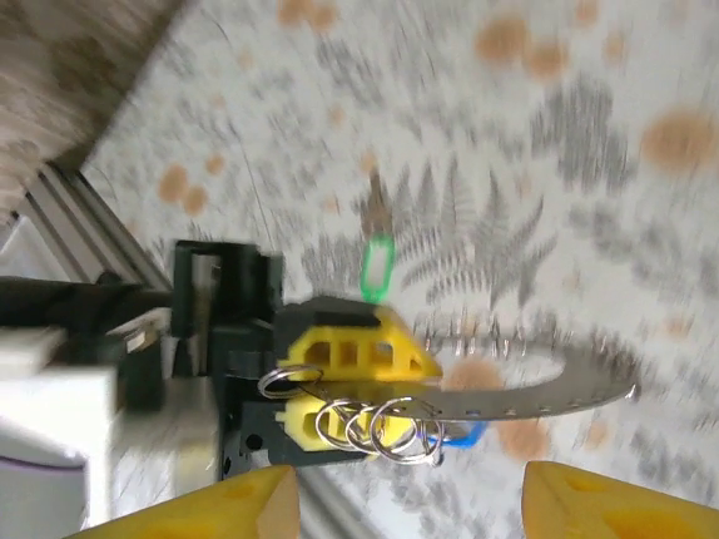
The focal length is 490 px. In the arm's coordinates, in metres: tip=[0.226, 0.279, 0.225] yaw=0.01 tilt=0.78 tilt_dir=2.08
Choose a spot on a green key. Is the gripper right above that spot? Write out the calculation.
Green key: at (376, 266)
Spot straight below the gripper: (564, 435)
Offset right in the picture ≈ -0.123 m
Offset up in the picture ≈ 0.120 m
Picture right, in the arm's axes = (cos(yaw), sin(yaw)) = (cos(0.01), sin(0.01)) = (1.000, 0.010)
Picture up, in the arm's axes = (-sin(yaw), cos(yaw)) = (-0.010, 1.000)
Move = offset right × picture right + offset up × picture up = -0.123 × (1.000, 0.010) + 0.120 × (-0.010, 1.000) = (-0.124, 0.119) m
Target = tip + move = (0.226, 0.279) + (-0.124, 0.119) = (0.102, 0.398) m
Length of the move = √((-0.124)² + 0.119²) = 0.172 m
Lined up (within 0.02 m)? 0.172 ≥ 0.02, so no
